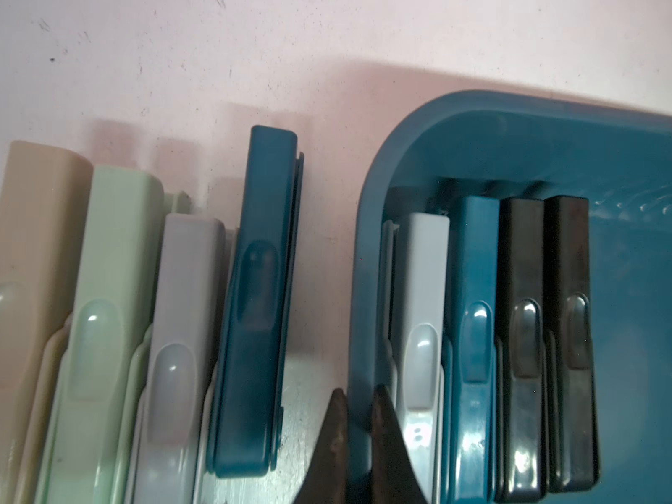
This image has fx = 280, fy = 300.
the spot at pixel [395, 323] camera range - 13.4cm
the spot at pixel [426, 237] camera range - 13.2cm
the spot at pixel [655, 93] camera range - 20.3cm
